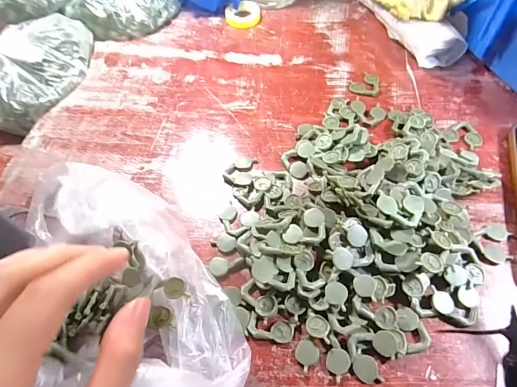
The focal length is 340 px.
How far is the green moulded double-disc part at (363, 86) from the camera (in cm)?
35.6
